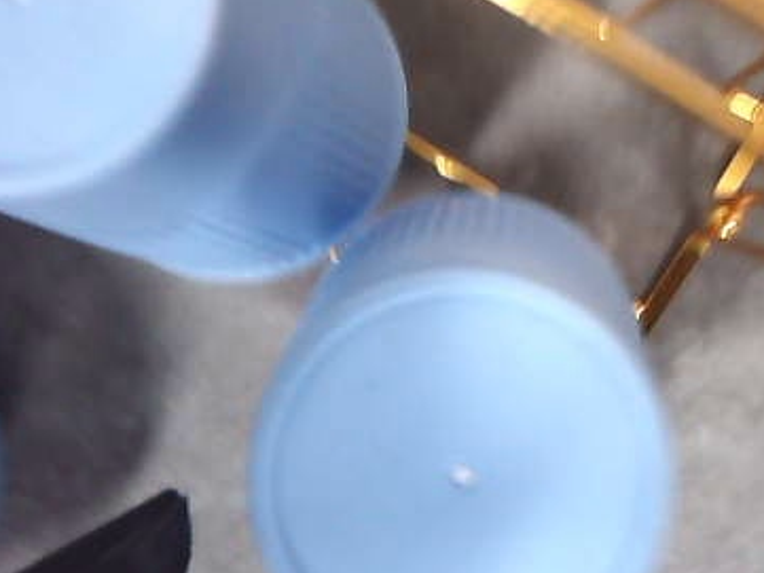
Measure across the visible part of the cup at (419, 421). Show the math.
Physical span ≈ 5.5 cm
Opposite edges: (284, 355), (661, 539)
Apparent span = √((661 − 284)² + (539 − 355)²) = 420 px
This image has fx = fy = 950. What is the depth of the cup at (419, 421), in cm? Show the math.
Distance = focal length × physical span / apparent span = 950 × 5.5 / 420 = 12.4 cm
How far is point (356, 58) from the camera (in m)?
0.189
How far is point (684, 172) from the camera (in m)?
0.262
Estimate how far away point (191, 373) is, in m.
0.273
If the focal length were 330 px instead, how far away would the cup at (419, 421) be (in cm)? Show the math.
Distance = focal length × physical span / apparent span = 330 × 5.5 / 420 = 4.3 cm
